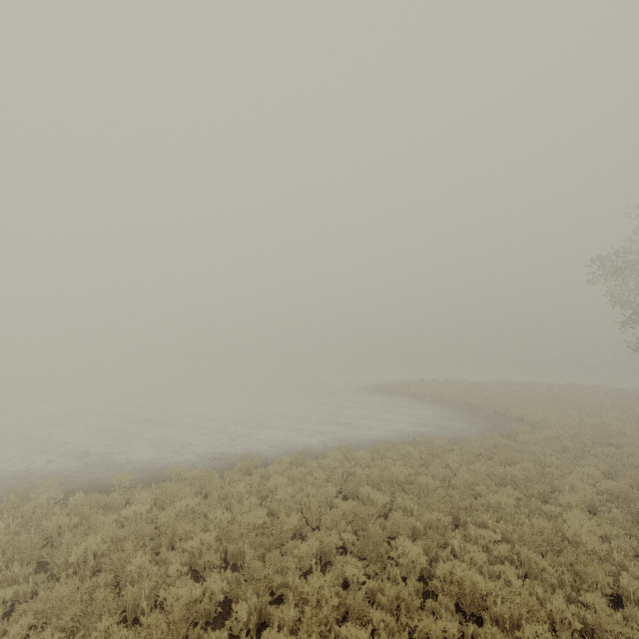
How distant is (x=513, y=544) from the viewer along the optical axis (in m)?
7.12

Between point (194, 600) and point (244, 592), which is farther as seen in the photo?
point (244, 592)

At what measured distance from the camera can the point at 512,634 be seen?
471 centimetres

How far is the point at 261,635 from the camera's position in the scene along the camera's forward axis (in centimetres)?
494

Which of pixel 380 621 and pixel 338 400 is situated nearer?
pixel 380 621

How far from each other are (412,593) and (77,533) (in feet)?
22.9

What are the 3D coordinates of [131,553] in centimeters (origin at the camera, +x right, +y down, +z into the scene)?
(-349, 434, 593)

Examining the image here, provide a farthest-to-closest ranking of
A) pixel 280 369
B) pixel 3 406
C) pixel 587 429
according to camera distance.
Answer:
pixel 280 369 > pixel 3 406 > pixel 587 429

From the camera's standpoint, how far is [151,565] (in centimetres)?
574

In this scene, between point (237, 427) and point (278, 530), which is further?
point (237, 427)

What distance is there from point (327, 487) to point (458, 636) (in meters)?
4.74

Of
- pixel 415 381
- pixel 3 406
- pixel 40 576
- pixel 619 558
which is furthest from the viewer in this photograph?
pixel 415 381

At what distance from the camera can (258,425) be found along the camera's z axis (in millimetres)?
17219

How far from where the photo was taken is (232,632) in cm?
489

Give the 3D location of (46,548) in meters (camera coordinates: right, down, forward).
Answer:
(-5.41, 4.54, 6.33)

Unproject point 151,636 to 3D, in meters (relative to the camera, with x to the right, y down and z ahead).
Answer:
(-2.32, 4.38, 4.41)

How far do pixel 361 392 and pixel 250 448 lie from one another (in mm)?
16362

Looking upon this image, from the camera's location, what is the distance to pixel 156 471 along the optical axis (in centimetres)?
1084

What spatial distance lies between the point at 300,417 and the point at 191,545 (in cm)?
1306

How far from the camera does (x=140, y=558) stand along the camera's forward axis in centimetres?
575

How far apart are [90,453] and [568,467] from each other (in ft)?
58.4

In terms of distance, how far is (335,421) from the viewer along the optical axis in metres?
18.4
